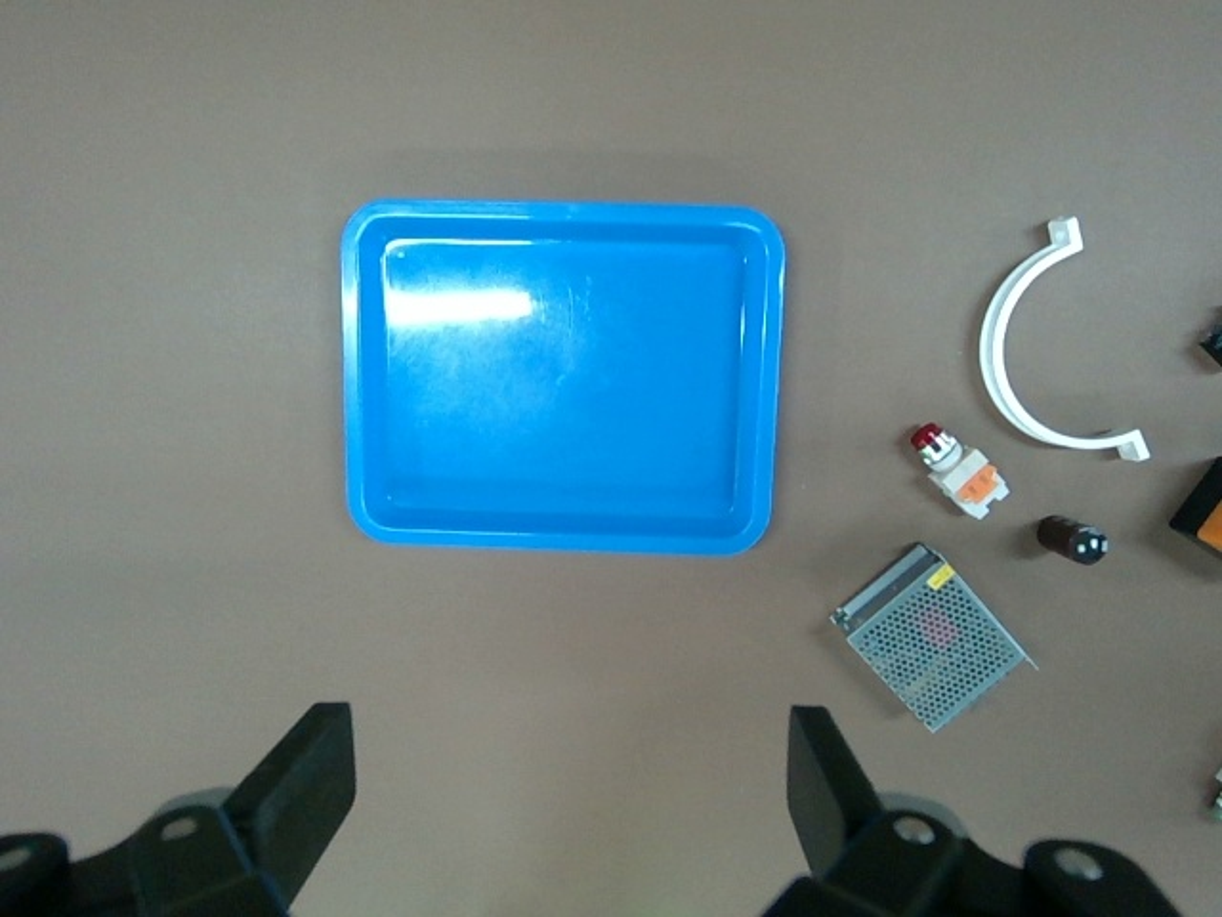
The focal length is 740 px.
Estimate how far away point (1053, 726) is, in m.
0.631
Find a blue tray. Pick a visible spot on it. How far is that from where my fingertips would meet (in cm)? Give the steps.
Where the fingertips would meet: at (570, 746), depth ≈ 16.4 cm
Blue tray: at (562, 367), depth ≈ 59.3 cm
Ahead = object depth - fingertip depth = 59.3 - 16.4 = 42.9 cm
Right of the fingertips ≈ -3.3 cm
Down from the fingertips ≈ -14.1 cm
Total distance = sqrt(ahead^2 + right^2 + down^2) = sqrt(42.9^2 + (-3.3)^2 + (-14.1)^2) = 45.3 cm
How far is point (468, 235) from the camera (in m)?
0.573
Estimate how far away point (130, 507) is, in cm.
61.7
